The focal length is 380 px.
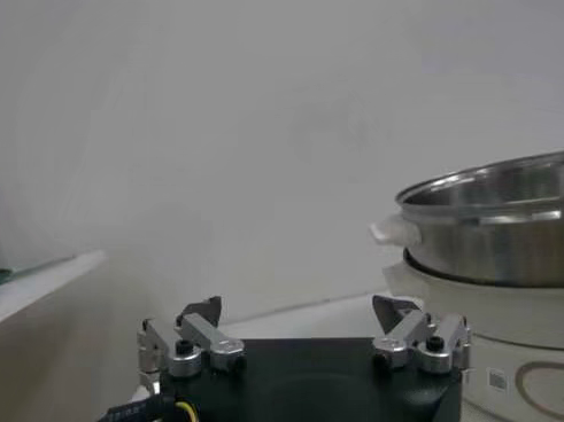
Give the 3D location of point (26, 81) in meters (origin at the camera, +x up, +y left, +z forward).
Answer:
(0.253, 0.501, 0.732)

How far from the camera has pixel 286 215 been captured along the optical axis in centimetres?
74.3

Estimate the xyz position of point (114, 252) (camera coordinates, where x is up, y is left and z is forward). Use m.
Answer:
(-0.086, 0.344, 0.767)

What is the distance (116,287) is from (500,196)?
71.5cm

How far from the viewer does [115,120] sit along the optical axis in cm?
73.3

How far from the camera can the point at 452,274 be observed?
0.363 meters

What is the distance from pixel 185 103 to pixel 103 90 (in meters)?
0.163

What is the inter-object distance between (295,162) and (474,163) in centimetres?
33.4

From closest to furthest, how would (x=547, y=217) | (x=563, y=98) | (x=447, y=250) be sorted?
(x=547, y=217) < (x=447, y=250) < (x=563, y=98)

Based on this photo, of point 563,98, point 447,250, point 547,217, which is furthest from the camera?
point 563,98

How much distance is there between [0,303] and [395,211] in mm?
636

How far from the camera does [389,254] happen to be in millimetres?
745

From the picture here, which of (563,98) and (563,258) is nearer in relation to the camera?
(563,258)

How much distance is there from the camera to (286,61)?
70.6cm

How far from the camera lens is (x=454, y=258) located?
355 mm

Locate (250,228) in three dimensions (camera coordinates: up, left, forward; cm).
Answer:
(-3.5, 6.2, 74.9)

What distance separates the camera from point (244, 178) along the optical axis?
737mm

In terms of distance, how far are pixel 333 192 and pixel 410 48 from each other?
294 millimetres

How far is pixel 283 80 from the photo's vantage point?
710 mm

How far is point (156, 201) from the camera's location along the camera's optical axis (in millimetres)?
749

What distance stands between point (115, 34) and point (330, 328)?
0.669 m

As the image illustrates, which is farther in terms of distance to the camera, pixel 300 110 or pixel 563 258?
pixel 300 110

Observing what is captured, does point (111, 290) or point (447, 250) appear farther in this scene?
point (111, 290)
